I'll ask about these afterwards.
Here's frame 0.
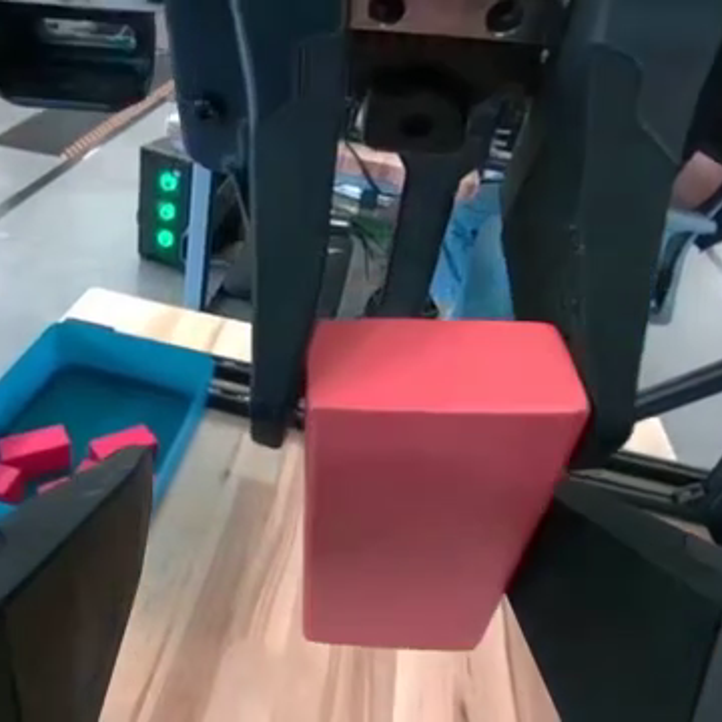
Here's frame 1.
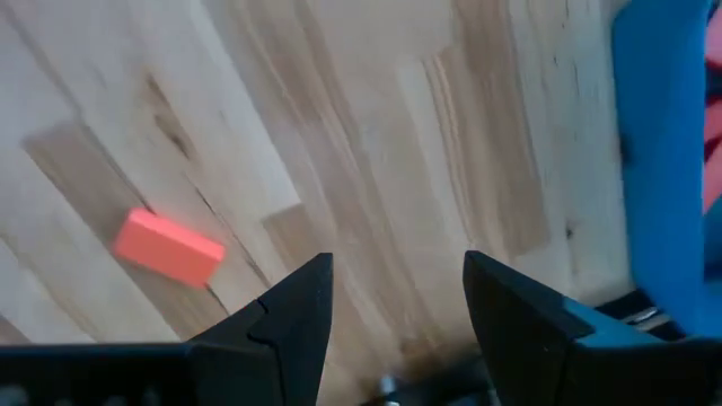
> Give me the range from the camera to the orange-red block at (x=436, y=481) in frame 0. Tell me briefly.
Depth: 3.3 in.
